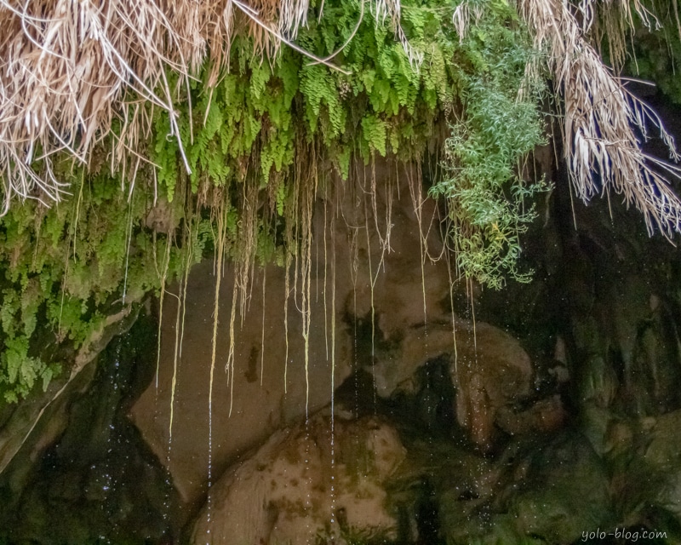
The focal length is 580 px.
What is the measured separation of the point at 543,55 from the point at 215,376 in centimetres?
470

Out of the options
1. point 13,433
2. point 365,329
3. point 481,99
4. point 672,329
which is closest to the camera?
point 481,99

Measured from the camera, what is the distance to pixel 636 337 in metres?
5.67

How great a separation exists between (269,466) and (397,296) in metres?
2.29

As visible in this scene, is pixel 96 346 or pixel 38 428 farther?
pixel 38 428

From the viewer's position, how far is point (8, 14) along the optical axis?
237cm

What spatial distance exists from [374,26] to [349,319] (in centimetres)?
422

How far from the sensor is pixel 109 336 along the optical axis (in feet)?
15.6

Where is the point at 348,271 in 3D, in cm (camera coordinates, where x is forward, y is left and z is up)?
(645, -9, 1)

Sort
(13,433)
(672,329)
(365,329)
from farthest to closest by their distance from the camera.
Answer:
(365,329) → (672,329) → (13,433)

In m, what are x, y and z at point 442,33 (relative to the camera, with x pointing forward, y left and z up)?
(2.81, -0.49, 1.16)

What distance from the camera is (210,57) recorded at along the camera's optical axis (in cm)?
257

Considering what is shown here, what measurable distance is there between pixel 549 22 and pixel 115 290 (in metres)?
3.33

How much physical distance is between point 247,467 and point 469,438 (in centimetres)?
237

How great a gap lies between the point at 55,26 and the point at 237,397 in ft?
15.6

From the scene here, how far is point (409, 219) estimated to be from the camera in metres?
6.38

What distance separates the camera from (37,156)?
2.80 m

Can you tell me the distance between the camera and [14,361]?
407 centimetres

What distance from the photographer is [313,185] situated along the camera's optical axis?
3328 millimetres

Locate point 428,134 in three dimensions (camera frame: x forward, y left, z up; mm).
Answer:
(3068, -468, 730)

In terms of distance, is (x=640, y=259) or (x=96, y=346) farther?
(x=640, y=259)

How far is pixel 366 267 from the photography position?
6.54 m

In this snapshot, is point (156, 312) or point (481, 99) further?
point (156, 312)
